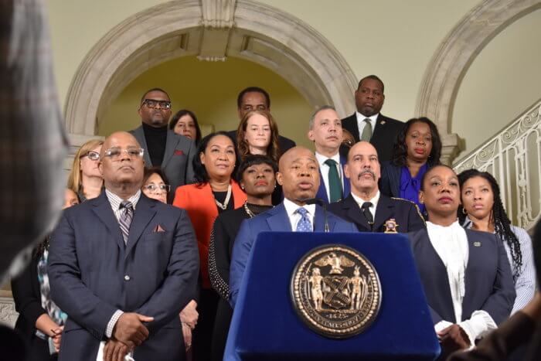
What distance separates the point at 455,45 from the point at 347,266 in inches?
296

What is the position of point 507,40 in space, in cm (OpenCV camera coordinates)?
(266, -157, 1017)

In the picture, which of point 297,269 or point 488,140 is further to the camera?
point 488,140

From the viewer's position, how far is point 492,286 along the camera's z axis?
4.32m

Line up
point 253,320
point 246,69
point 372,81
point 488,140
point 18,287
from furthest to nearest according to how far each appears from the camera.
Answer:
point 246,69 → point 488,140 → point 372,81 → point 18,287 → point 253,320

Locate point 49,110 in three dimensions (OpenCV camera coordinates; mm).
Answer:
(-266, -84, 1089)

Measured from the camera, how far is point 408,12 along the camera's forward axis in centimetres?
1002

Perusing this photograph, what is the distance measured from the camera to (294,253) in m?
2.78

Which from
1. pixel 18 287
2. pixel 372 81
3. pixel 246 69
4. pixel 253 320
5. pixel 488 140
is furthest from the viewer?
pixel 246 69

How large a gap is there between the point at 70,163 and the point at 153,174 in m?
3.87

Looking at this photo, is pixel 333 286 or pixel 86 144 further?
pixel 86 144

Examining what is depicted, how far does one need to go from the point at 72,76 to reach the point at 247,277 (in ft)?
23.7

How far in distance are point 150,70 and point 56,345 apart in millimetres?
9392

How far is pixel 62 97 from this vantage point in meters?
9.56

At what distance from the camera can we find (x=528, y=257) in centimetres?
497

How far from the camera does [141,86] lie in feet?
43.8

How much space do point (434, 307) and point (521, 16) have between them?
658 cm

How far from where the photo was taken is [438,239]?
450cm

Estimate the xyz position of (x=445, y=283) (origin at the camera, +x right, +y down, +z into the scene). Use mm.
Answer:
(822, 483, 4250)

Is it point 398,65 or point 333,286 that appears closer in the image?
point 333,286

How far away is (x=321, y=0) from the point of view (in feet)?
33.1

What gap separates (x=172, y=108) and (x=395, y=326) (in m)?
10.9

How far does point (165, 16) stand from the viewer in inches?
386
